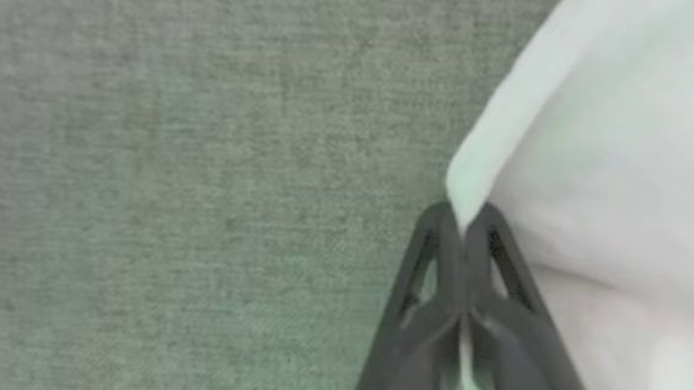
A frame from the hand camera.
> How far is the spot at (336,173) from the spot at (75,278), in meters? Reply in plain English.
The Euclidean distance from the spot at (336,173) to the spot at (75,278) measures 0.068 m.
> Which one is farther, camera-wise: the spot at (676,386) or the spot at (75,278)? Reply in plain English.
Given the spot at (676,386) and the spot at (75,278), the farther one from the lens is the spot at (75,278).
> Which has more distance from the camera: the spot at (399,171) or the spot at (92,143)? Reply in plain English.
From the camera's viewpoint, the farther of the spot at (92,143) and the spot at (399,171) is the spot at (92,143).
